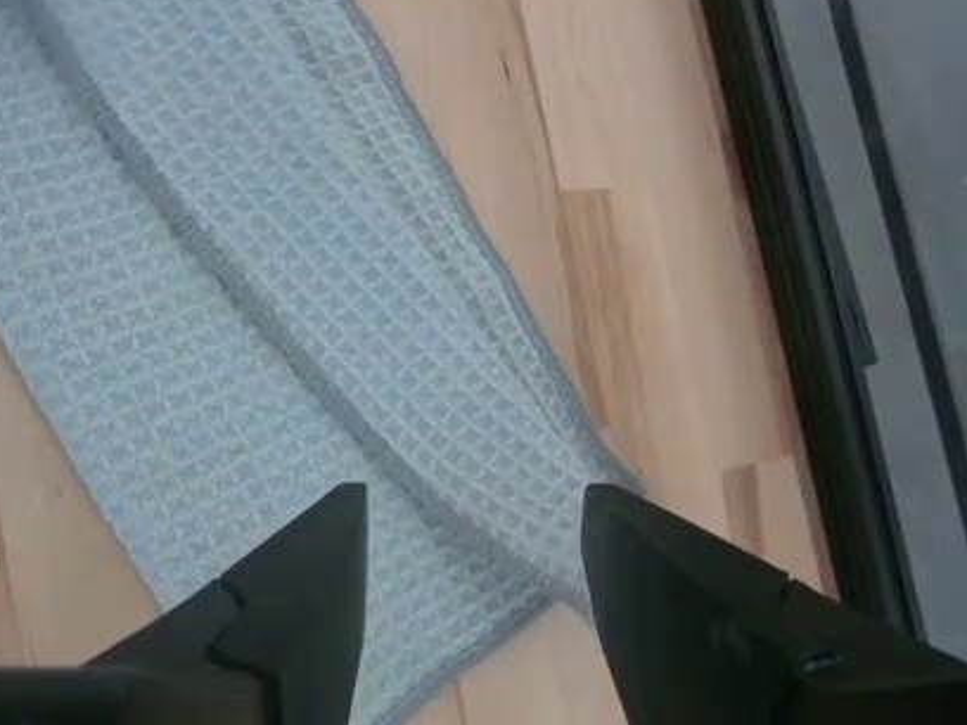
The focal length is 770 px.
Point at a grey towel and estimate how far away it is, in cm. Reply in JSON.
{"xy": [228, 264], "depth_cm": 24.0}
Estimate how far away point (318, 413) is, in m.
0.243
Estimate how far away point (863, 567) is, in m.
0.305
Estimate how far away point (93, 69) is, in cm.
23.4
